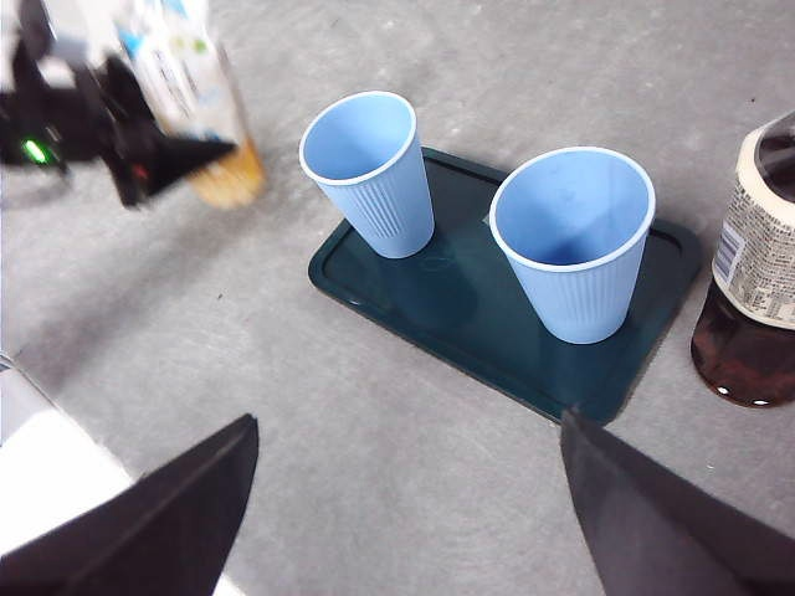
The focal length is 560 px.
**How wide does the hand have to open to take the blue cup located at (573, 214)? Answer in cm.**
Something like 7.9 cm.

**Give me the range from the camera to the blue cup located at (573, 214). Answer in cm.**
About 35.0 cm.

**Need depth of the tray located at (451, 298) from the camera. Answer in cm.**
Approximately 41.7 cm.

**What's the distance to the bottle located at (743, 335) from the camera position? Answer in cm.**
Looks like 26.2 cm.

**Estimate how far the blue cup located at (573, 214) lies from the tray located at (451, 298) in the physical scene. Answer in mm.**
Straight line: 111 mm.

